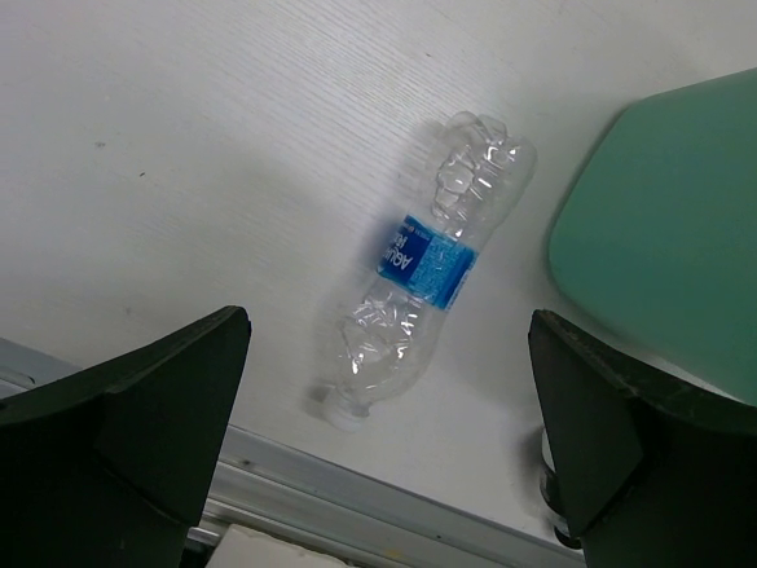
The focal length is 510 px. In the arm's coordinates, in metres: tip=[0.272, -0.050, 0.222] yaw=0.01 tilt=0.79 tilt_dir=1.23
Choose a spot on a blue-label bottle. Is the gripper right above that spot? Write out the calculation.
Blue-label bottle: at (388, 335)
Going straight down, the gripper lands at: (297, 242)
Error right in the picture: about 0.064 m
Error up in the picture: about -0.071 m
Picture right, in the arm's axes = (cos(yaw), sin(yaw)) = (cos(0.01), sin(0.01)) = (1.000, 0.010)
Picture up, in the arm's axes = (-sin(yaw), cos(yaw)) = (-0.010, 1.000)
Move = error right * picture right + error up * picture up = 0.064 * (1.000, 0.010) + (-0.071) * (-0.010, 1.000) = (0.065, -0.070) m
Target = tip + move = (0.272, -0.050) + (0.065, -0.070) = (0.337, -0.120) m
Distance to move = sqrt(0.065^2 + (-0.070)^2) = 0.096 m
Lined up (within 0.02 m)? 0.096 >= 0.02, so no
